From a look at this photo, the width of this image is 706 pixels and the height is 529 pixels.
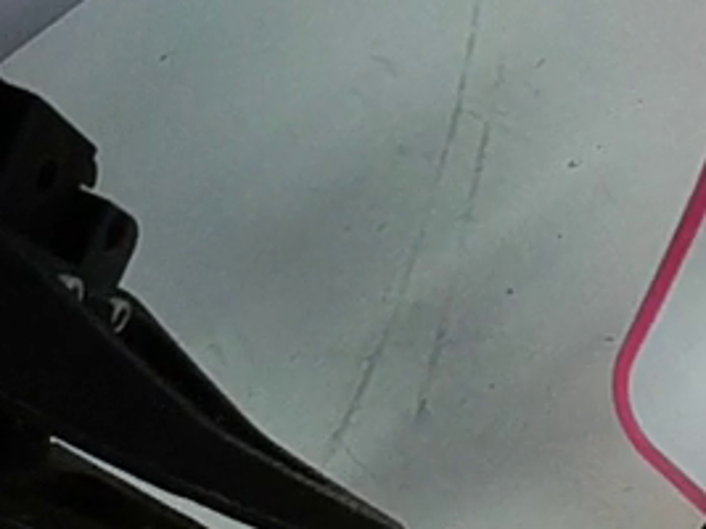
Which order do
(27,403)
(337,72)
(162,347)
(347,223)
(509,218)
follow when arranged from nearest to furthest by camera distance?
(27,403)
(162,347)
(509,218)
(347,223)
(337,72)

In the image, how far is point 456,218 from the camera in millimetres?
379

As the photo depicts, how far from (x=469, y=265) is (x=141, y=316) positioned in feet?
0.697

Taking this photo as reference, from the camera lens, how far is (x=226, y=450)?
0.126 metres

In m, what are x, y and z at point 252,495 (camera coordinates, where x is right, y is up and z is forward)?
(-0.014, -0.033, 0.125)

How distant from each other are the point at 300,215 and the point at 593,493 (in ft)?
0.600

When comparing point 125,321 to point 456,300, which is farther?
point 456,300

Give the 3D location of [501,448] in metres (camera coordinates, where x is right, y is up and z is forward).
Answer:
(0.053, -0.066, 0.321)

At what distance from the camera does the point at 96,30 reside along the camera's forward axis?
547mm

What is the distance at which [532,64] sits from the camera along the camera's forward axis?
1.345 feet

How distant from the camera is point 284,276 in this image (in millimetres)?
394

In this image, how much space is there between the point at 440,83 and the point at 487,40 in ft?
0.108

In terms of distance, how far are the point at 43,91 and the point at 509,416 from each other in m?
0.359

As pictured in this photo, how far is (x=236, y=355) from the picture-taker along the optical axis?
0.381 meters

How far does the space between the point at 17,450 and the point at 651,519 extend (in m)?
0.225

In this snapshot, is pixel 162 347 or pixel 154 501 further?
pixel 162 347

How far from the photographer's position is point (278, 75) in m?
0.464

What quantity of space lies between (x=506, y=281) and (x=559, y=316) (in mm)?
27

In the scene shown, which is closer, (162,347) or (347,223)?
(162,347)

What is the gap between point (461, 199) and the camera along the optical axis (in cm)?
38.4

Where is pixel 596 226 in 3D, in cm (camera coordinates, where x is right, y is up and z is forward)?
(9.7, 1.4, 35.5)

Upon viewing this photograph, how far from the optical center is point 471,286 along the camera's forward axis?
36.0 cm

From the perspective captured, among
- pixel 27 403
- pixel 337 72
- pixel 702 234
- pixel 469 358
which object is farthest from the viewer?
pixel 337 72
